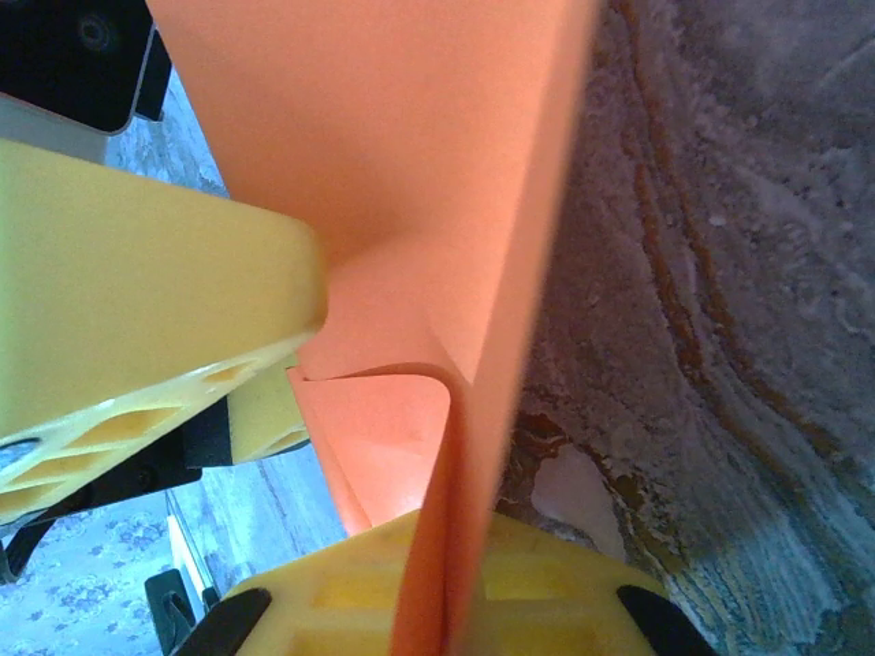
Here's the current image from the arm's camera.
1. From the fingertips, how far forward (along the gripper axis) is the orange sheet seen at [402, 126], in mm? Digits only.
39
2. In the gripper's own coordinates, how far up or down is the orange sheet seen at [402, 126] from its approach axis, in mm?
up 63
